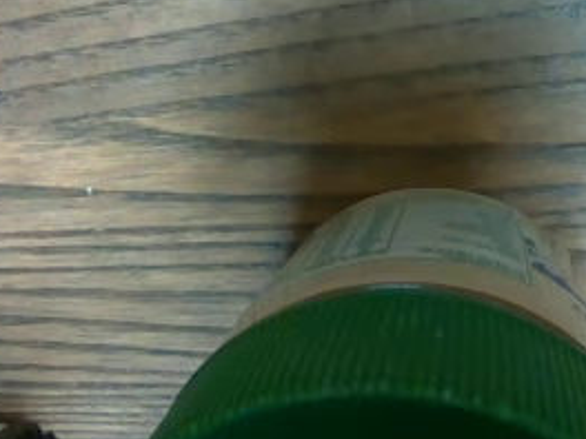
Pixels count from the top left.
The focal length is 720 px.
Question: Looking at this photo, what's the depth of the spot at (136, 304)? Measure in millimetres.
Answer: Close to 163 millimetres.

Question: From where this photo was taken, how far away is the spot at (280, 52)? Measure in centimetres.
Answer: It's roughly 14.2 centimetres from the lens.

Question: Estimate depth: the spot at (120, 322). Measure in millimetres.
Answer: Estimated at 165 millimetres.

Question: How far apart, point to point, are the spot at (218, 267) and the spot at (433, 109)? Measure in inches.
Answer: roughly 2.2 inches

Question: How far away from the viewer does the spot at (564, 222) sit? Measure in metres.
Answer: I'd say 0.137 metres.

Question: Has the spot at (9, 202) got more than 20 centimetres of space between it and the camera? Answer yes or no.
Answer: No

